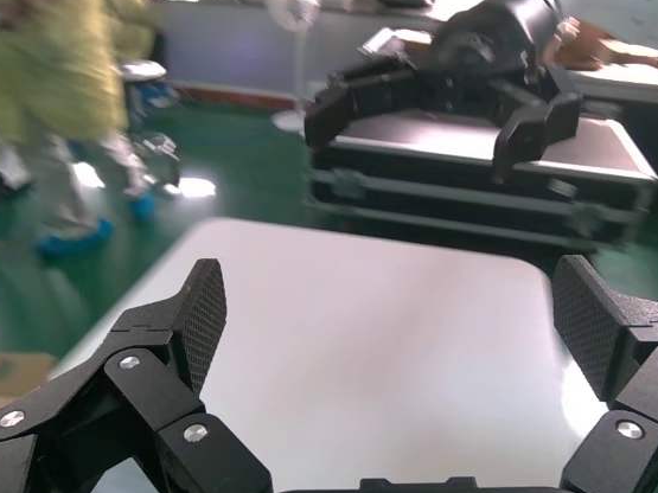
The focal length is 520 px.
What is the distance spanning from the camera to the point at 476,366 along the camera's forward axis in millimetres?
596

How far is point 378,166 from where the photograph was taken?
195.0cm

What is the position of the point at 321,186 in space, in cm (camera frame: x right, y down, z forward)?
(-2.6, -24.3, 210.8)

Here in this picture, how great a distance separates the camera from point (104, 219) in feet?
7.25

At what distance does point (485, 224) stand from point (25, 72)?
161.5 cm

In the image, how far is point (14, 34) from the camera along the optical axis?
1556mm

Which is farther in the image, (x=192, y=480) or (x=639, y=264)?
(x=639, y=264)

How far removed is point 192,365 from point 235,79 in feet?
12.62

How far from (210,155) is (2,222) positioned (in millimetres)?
1078

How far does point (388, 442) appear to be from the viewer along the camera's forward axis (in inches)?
20.18

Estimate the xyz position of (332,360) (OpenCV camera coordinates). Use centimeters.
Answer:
(0.5, 13.6, 61.2)

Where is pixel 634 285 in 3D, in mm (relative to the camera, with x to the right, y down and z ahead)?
(1142, 144, 1860)

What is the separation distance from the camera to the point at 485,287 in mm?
725

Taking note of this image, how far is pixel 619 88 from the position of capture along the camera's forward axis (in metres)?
2.29

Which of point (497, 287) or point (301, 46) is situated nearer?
point (497, 287)

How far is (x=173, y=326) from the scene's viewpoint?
12.1cm

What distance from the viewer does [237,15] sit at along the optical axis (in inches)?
137.14

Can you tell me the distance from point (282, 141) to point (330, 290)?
8.233 feet

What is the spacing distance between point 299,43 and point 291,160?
999mm

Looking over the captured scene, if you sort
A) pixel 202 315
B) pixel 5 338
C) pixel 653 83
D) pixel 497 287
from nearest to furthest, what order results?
1. pixel 202 315
2. pixel 497 287
3. pixel 5 338
4. pixel 653 83

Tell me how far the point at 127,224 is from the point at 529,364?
197.8 centimetres

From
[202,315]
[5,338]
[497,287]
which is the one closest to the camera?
[202,315]

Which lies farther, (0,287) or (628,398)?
(0,287)
